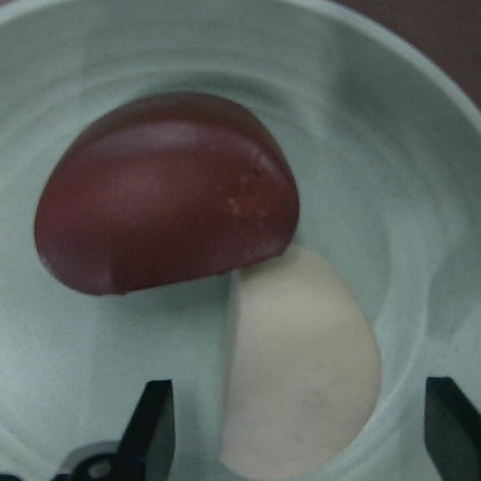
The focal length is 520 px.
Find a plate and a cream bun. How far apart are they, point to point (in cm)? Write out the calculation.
Plate: pixel (433, 168), depth ≈ 14.4 cm
Cream bun: pixel (303, 368), depth ≈ 13.1 cm
Gap across the image ≈ 6.4 cm
Depth gap = 14.4 − 13.1 = 1.3 cm
Distance = √(gap across the image² + depth gap²) = √(6.4² + 1.3²) = 6.5 cm
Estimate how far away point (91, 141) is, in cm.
11.7
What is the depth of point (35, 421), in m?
0.17
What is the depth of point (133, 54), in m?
0.13
